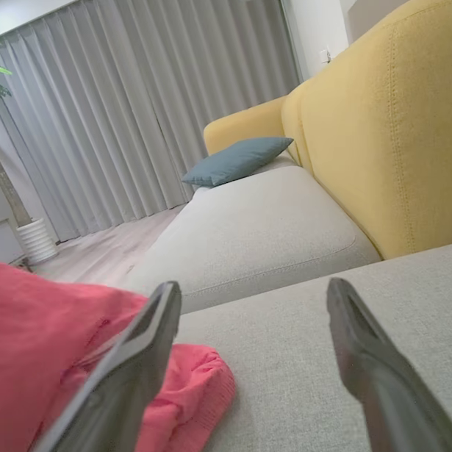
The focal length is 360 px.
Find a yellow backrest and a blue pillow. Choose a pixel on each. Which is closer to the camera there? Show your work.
Yellow backrest: pixel (445, 122), depth ≈ 49.0 cm
Blue pillow: pixel (250, 153), depth ≈ 172.6 cm
Depths: 49.0 < 172.6
Closer to the camera: yellow backrest
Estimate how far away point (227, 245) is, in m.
0.756
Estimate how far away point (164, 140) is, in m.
3.610
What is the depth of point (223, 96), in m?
3.458
